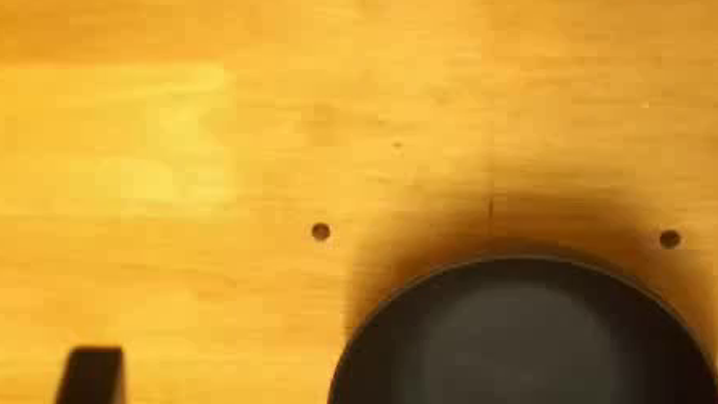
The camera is 53.8 cm above the table.
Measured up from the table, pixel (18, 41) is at 0.0 cm.
